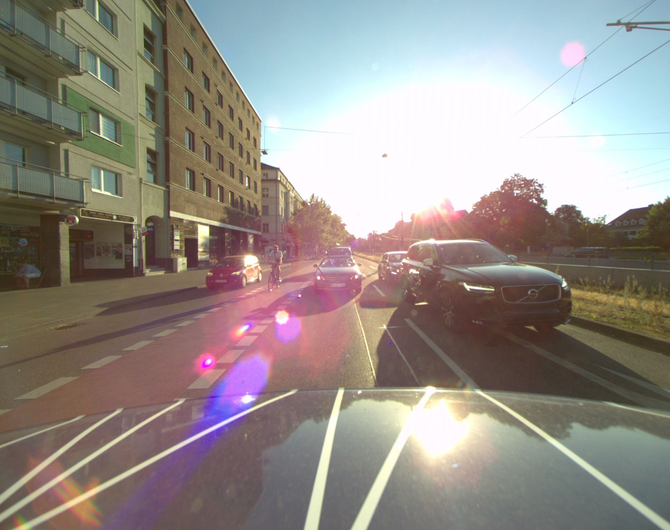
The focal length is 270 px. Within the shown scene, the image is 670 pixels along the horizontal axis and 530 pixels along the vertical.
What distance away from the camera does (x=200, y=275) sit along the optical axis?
18.5m

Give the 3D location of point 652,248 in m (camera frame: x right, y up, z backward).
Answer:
(78.87, 4.00, -63.50)

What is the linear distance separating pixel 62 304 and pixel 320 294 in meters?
8.37

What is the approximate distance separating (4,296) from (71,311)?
4.77 m

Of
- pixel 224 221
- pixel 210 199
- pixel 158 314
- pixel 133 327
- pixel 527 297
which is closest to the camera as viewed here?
pixel 527 297

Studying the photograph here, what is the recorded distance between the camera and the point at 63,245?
11881mm

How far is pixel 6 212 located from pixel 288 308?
11.4 meters

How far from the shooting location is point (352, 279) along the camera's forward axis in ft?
32.7

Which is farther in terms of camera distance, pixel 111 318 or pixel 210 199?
pixel 210 199

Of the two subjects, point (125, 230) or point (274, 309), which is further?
point (125, 230)

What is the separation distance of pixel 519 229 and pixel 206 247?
6733 cm

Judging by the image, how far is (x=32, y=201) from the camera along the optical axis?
32.4 ft

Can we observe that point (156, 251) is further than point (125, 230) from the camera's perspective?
Yes

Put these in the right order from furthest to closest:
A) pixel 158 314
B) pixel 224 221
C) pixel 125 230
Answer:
pixel 224 221 > pixel 125 230 > pixel 158 314

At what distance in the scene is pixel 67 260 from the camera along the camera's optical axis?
12.1 meters

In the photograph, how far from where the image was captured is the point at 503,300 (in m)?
3.92

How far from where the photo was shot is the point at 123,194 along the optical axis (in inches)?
578

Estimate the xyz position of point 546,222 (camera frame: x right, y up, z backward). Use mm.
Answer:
(48186, 9644, -58695)

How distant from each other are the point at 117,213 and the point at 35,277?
4.60 meters

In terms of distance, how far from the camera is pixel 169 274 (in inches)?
733

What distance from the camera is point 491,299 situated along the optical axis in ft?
12.7

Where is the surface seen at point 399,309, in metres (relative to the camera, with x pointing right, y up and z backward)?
(1.82, -1.22, -7.44)

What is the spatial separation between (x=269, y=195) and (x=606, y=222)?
93799 millimetres
